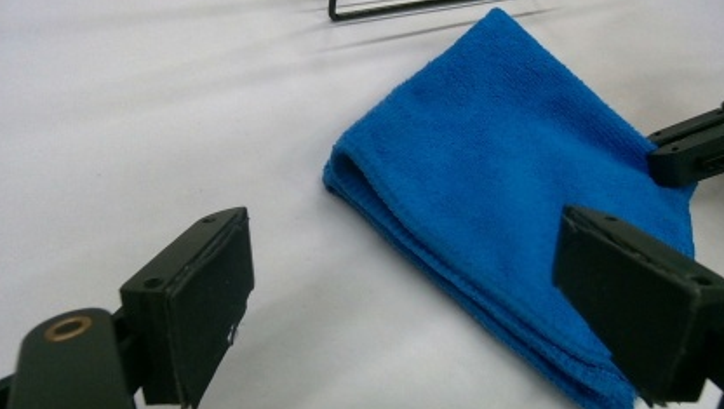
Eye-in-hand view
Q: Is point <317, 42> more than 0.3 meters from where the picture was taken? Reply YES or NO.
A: NO
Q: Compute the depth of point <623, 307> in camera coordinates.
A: It's 7.5 centimeters away.
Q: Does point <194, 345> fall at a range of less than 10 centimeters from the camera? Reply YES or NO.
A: YES
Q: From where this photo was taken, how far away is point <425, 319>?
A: Estimated at 14.2 centimeters.
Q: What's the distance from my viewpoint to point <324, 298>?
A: I'd estimate 13.9 centimeters.
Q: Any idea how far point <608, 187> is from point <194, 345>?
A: Roughly 19.7 centimeters in a straight line.
